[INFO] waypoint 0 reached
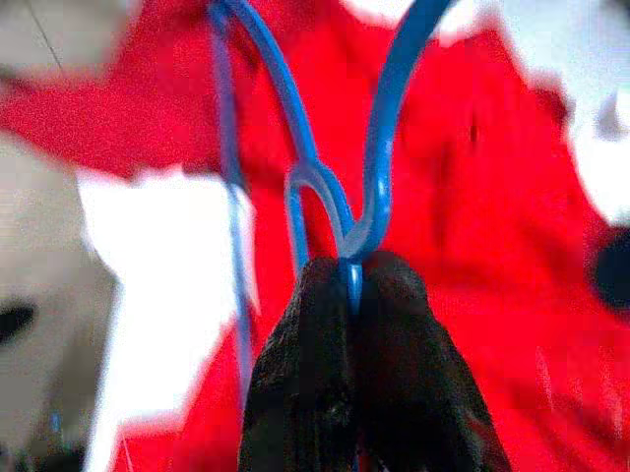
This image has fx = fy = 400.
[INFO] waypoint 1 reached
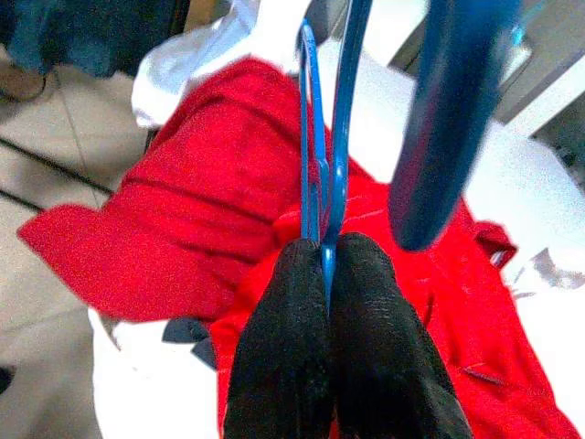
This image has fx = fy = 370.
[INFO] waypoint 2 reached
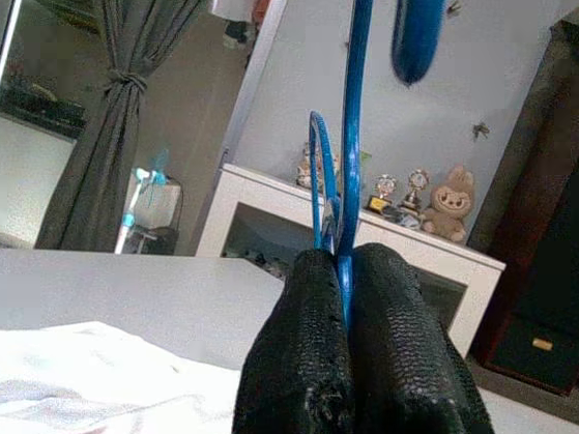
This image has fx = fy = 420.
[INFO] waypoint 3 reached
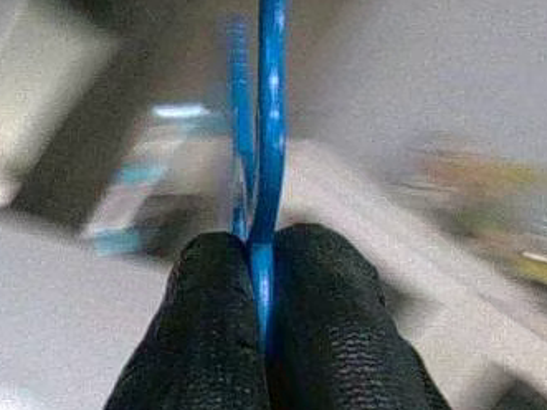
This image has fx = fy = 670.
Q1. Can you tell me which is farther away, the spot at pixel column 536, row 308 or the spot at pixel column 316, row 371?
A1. the spot at pixel column 536, row 308

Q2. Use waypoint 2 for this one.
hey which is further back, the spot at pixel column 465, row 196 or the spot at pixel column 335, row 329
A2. the spot at pixel column 465, row 196

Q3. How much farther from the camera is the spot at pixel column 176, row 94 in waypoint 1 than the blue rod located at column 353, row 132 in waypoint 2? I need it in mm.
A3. 260 mm

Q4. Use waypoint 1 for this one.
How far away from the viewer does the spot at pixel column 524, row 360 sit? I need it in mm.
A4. 223 mm

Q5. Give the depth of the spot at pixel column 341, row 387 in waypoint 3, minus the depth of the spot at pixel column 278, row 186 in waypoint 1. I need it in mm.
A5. -186 mm

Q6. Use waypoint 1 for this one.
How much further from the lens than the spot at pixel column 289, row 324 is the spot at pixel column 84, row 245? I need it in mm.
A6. 158 mm

